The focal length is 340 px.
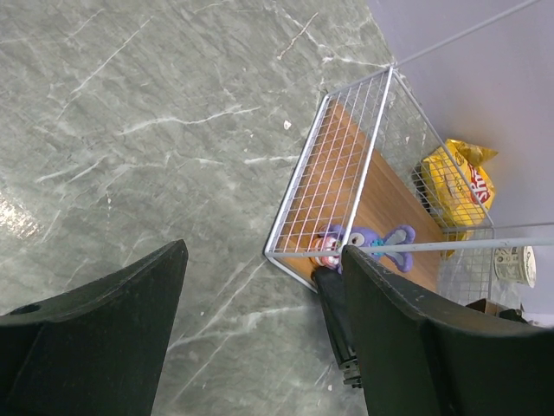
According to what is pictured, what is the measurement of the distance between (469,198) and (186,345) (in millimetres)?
476

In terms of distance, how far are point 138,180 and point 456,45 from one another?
0.47m

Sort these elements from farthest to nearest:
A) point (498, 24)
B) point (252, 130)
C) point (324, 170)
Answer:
point (498, 24), point (324, 170), point (252, 130)

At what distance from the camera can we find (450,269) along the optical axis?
1.810ft

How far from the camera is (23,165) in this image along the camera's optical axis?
0.18 meters

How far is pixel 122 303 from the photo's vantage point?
0.09 meters

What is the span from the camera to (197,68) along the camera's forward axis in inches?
10.54

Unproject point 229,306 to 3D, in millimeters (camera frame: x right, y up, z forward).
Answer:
(-36, -74, 263)

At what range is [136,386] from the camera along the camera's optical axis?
10.0 centimetres

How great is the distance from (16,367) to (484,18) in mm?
562

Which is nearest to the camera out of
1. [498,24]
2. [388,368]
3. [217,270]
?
[388,368]

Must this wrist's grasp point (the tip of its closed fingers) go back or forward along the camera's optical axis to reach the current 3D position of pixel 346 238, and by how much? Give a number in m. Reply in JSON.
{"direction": "forward", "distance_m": 0.088}

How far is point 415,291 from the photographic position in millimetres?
91

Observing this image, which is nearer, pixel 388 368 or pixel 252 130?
pixel 388 368

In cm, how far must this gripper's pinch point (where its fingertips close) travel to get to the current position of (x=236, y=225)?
12.9

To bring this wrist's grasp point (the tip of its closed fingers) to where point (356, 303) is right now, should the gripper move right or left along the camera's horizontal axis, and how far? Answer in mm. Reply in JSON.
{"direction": "right", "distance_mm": 34}

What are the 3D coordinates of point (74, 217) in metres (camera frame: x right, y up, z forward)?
(-0.119, -0.005, 0.198)

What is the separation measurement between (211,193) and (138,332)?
17.0cm

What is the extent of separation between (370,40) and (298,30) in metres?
0.15

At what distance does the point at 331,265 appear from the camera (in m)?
0.30

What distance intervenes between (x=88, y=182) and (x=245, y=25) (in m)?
0.20

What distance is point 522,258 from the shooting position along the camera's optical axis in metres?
0.67

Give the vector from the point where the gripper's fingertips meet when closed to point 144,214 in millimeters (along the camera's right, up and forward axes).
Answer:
(-82, 15, 77)

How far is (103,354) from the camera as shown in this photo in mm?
81

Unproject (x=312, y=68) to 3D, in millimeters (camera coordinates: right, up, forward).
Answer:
(40, 154, 367)

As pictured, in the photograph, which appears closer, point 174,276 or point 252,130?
point 174,276

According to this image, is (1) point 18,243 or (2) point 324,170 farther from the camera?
(2) point 324,170
